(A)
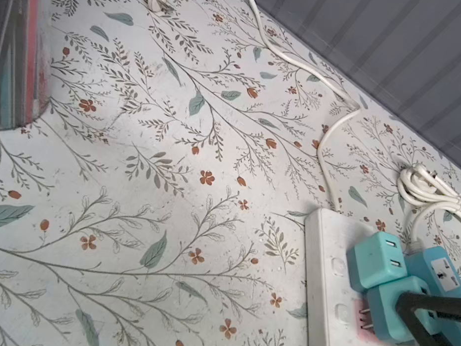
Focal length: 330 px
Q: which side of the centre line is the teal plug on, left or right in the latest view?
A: right
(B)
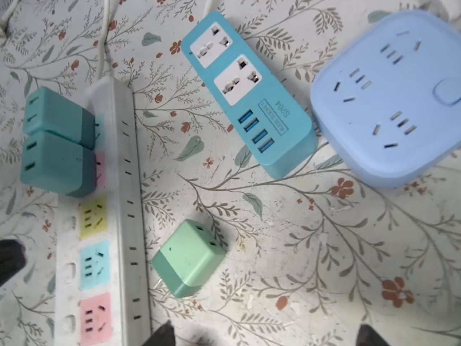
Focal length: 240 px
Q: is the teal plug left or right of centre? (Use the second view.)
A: left
